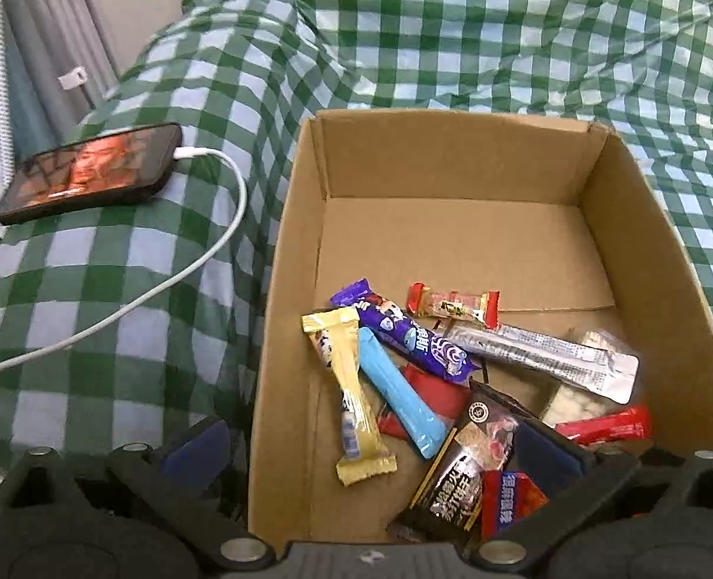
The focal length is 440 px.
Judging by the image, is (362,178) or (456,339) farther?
(362,178)

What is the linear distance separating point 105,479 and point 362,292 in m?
0.28

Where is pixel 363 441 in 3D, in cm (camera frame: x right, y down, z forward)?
(0.4, 10.0, 27.8)

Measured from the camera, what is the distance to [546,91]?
57.7 cm

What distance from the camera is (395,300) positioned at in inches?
14.49

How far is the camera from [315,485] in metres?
0.28

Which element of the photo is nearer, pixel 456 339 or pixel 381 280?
pixel 456 339

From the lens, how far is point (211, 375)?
291 mm

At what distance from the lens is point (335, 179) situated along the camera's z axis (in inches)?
16.53

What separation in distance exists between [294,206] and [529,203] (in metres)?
0.25

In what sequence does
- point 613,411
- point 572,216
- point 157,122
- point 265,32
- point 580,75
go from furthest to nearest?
1. point 580,75
2. point 265,32
3. point 572,216
4. point 157,122
5. point 613,411

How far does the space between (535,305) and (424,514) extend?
20.3 cm

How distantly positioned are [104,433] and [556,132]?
1.357ft

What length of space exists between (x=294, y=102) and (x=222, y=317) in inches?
12.83

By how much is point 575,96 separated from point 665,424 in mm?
509

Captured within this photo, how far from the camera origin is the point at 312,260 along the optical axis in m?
0.37

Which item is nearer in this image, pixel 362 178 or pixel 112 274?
pixel 112 274

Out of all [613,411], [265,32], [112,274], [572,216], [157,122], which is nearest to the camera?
[112,274]

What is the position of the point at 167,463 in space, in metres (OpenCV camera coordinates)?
(-0.046, 0.041, 0.093)

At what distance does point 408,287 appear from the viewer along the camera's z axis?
1.230 ft

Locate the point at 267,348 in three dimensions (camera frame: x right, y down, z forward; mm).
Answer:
(-48, 32, 234)

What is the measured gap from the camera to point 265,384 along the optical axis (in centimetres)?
22.3

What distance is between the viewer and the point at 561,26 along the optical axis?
1.725ft
